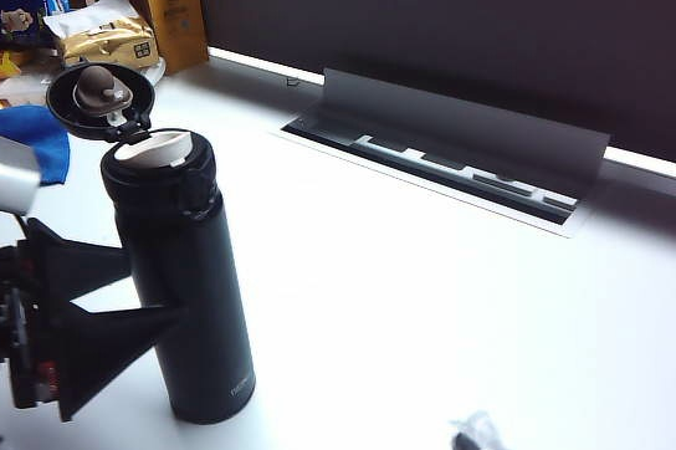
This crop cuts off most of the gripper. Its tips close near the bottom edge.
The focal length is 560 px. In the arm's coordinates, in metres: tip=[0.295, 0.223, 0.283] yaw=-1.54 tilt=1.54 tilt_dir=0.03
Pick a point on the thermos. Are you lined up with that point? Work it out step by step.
Thermos: pixel (198, 293)
Where the gripper would land if lowered vertically: below the image
Gap right in the image ~ -0.056 m
Gap up in the image ~ 0.191 m
Image right, in the arm's axes = (cos(yaw), sin(yaw)) = (cos(-1.54), sin(-1.54)) = (0.031, -1.000)
Image up, in the arm's axes = (-sin(yaw), cos(yaw)) = (1.000, 0.031)
Move = gap right * image right + gap up * image up = -0.056 * (0.031, -1.000) + 0.191 * (1.000, 0.031) = (0.189, 0.062) m
New position = tip + move = (0.295, 0.223) + (0.189, 0.062) = (0.484, 0.285) m
Distance to move = sqrt(0.189**2 + 0.062**2) = 0.199 m
Lined up (within 0.02 m)? 0.199 >= 0.02, so no
